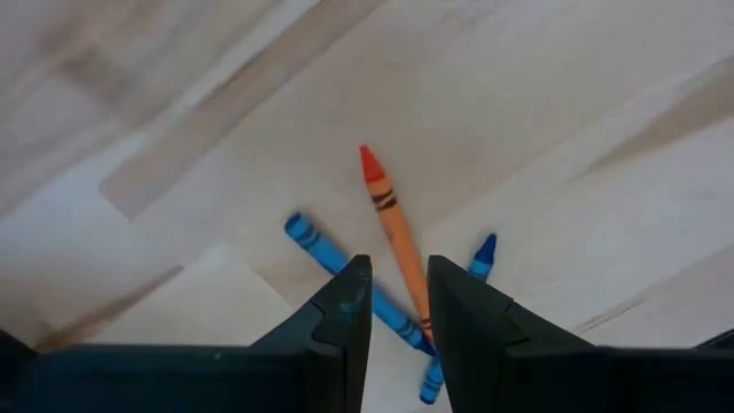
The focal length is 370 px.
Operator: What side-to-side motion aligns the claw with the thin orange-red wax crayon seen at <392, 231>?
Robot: 0.1 centimeters left.
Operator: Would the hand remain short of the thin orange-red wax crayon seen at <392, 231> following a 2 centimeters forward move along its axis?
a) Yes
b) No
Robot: a)
